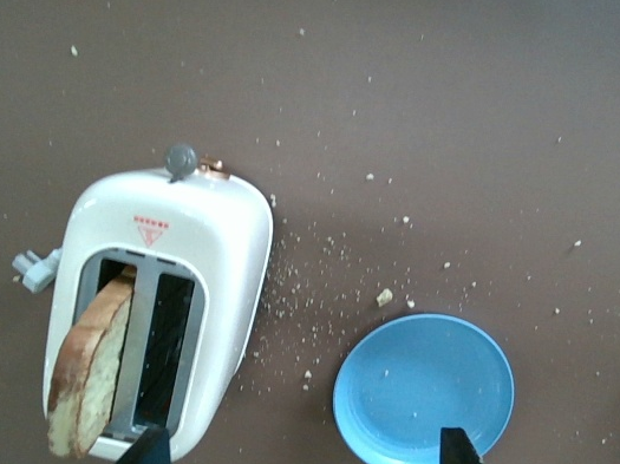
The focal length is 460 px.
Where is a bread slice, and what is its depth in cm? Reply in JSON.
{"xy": [84, 378], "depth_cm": 26.6}
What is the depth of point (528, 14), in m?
0.434
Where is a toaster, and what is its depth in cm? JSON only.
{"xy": [188, 223], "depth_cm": 30.9}
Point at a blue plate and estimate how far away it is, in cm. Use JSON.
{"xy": [430, 372], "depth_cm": 50.9}
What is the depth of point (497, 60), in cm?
44.3
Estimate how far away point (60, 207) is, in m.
0.462
